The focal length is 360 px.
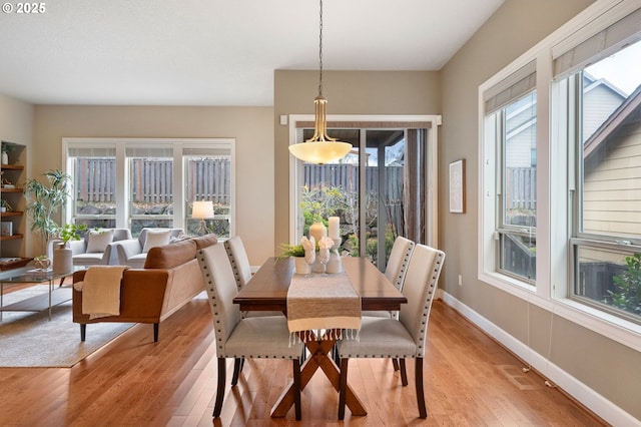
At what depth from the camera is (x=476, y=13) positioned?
3.34m

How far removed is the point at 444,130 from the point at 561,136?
2188 millimetres

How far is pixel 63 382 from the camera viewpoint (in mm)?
2477

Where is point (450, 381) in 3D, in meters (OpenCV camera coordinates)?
(0.88, 1.14, 2.49)

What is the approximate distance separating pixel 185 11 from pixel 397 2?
1907 millimetres

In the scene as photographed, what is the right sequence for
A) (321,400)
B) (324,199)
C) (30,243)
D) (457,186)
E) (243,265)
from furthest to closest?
(30,243) → (324,199) → (457,186) → (243,265) → (321,400)

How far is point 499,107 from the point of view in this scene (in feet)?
10.7

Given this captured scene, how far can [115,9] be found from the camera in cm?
331

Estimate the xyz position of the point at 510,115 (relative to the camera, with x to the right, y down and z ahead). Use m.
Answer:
(1.72, -0.88, 3.30)

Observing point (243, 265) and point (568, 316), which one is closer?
point (568, 316)

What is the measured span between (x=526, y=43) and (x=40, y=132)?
299 inches

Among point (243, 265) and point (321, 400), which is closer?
point (321, 400)

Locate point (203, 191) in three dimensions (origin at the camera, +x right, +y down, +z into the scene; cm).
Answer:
(-214, -39, 668)

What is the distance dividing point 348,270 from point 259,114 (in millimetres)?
4752

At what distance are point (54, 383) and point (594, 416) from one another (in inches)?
133

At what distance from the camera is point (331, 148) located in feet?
8.45

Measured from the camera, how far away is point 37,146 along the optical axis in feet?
21.6

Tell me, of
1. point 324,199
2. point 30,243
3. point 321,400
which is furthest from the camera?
point 30,243

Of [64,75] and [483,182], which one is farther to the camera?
[64,75]

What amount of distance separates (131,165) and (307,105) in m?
3.87

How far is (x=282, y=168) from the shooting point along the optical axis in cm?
466

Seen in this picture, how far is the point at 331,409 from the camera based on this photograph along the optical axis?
2.11 m

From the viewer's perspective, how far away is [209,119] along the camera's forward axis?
657cm
